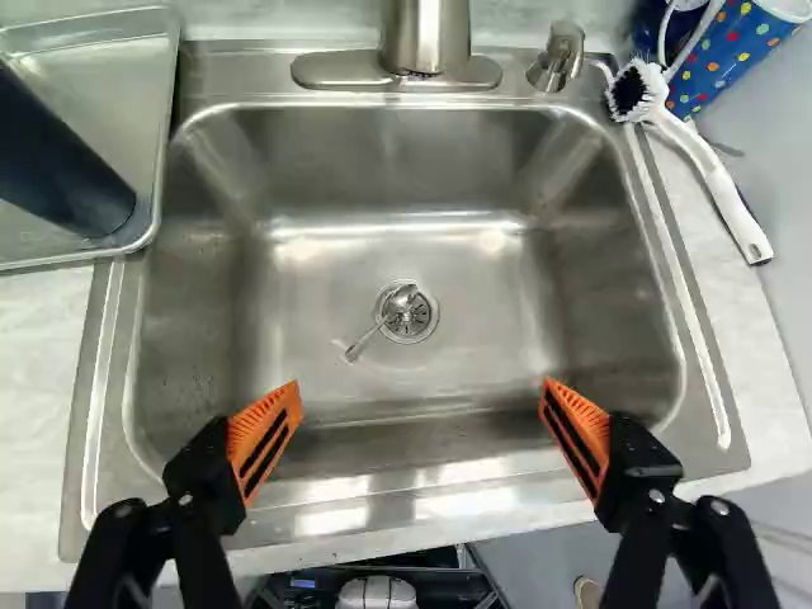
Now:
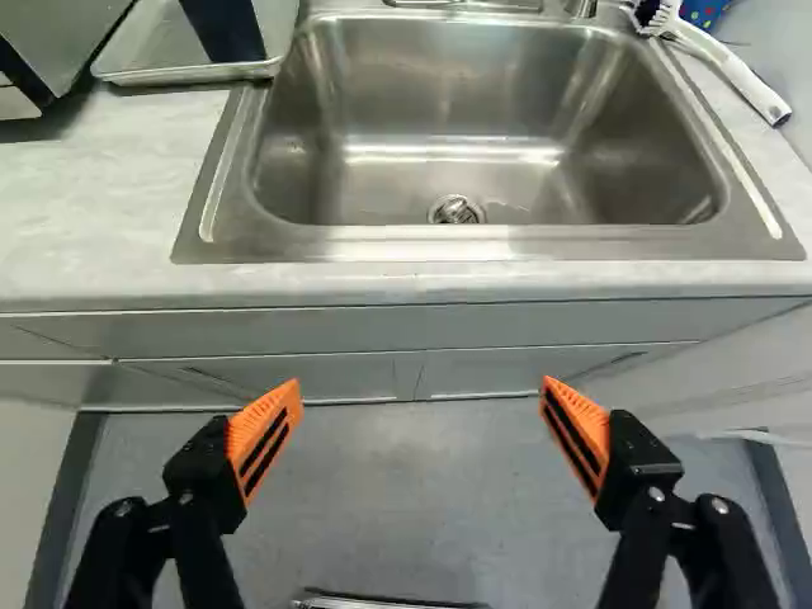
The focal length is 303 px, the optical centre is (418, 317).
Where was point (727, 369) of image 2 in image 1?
hidden
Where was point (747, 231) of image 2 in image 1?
[698, 438]
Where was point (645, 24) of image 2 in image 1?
[623, 112]
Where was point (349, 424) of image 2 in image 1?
hidden
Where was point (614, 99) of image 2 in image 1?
[580, 194]
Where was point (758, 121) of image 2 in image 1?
[735, 257]
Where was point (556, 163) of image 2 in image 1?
[522, 239]
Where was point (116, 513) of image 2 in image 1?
on the gripper
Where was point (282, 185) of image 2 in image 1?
[185, 368]
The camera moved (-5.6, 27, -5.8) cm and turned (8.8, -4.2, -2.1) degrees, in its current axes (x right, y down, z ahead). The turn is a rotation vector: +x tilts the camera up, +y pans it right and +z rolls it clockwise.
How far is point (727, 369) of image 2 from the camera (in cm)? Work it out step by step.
Match in image 1: hidden, so can't triangulate
Depth by eye ≈ 51.4 cm
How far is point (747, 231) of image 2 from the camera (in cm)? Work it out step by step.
Match in image 1: (698, 438)
Lens distortion: too large to triangulate
Depth by eye ≈ 32.1 cm
